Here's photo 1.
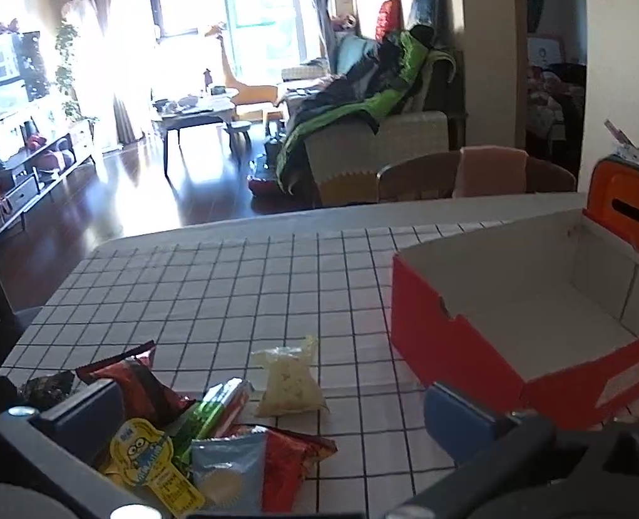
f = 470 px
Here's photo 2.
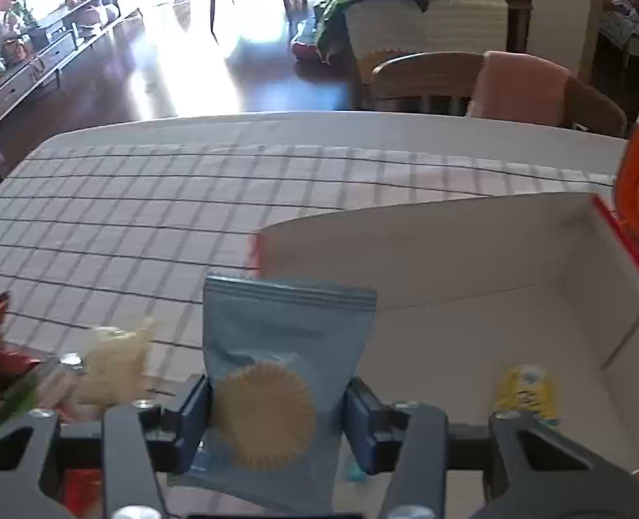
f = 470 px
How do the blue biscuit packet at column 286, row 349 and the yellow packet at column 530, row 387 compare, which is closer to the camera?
The blue biscuit packet.
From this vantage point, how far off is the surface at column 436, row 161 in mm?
Around 543 mm.
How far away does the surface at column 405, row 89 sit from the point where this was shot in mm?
Around 749 mm.
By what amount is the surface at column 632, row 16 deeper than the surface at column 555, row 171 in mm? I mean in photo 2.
Around 1765 mm.
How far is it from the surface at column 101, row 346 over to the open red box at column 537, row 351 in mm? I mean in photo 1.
Around 504 mm.
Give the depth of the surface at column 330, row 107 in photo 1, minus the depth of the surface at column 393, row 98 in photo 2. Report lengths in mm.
1273 mm.
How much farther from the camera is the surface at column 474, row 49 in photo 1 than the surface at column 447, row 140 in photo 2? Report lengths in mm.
1455 mm.
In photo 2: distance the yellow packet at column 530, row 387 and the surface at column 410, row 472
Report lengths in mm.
Around 293 mm.
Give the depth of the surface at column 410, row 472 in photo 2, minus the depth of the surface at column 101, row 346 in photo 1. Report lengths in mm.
-450 mm.
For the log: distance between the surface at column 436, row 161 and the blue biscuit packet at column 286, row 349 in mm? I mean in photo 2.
Around 470 mm.
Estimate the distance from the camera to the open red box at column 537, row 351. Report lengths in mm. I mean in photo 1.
Around 453 mm.
